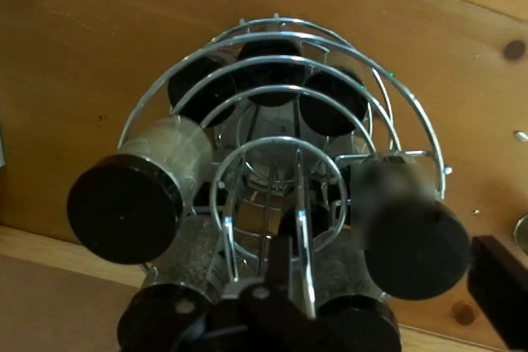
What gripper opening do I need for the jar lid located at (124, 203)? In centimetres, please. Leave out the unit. 4
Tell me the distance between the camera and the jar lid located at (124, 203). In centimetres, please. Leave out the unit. 18
